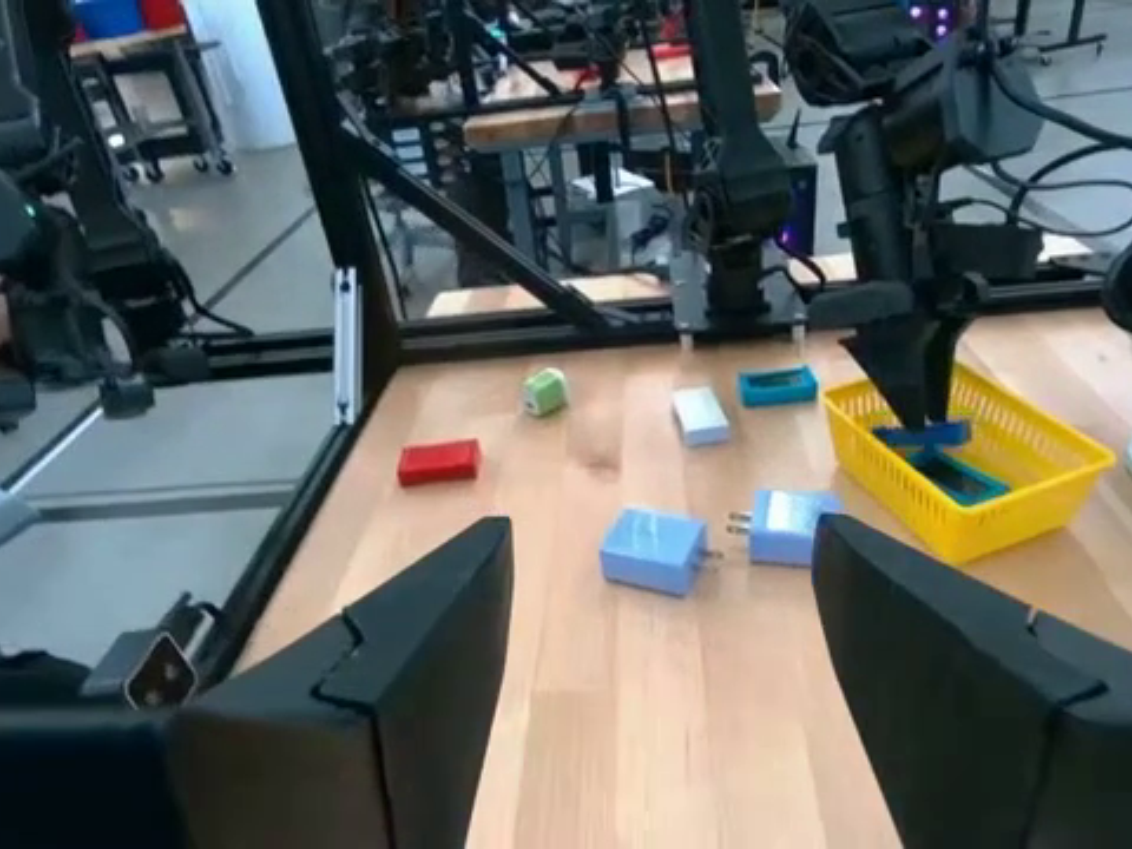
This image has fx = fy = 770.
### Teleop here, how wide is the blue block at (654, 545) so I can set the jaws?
About 6.0 cm.

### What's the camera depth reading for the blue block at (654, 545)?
About 47.3 cm.

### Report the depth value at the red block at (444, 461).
About 60.1 cm.

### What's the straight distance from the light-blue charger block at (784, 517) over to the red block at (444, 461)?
About 26.9 cm.

